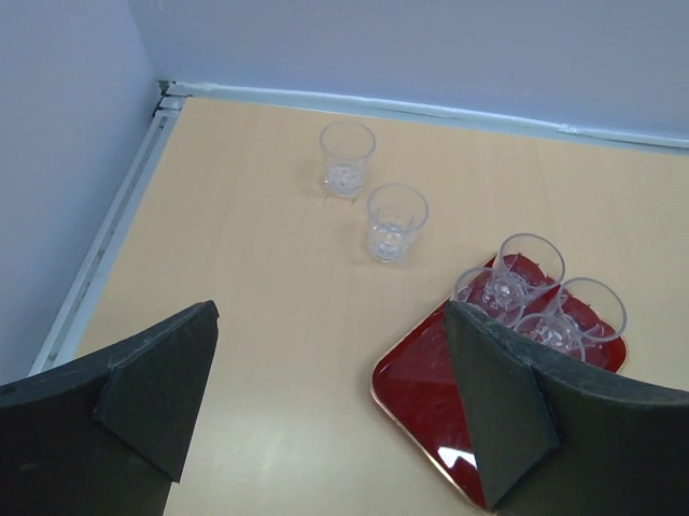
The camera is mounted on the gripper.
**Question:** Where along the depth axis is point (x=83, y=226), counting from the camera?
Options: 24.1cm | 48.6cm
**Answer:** 48.6cm

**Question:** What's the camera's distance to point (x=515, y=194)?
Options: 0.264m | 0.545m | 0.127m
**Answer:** 0.545m

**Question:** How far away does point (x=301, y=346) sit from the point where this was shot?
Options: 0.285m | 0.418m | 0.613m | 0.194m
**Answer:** 0.418m

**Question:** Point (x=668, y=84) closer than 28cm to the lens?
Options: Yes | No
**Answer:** No

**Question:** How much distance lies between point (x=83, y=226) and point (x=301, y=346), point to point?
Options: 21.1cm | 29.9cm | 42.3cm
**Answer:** 29.9cm

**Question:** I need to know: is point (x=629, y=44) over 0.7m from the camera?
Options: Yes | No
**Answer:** No

